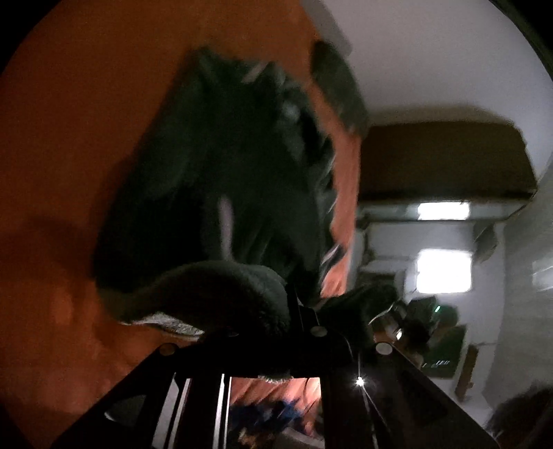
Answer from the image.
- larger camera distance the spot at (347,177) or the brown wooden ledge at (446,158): the brown wooden ledge at (446,158)
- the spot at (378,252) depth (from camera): 273.8 cm
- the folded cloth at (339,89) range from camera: 59.4 cm
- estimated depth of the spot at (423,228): 245.4 cm
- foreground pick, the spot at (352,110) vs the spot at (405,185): the spot at (352,110)
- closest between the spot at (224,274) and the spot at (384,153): the spot at (224,274)
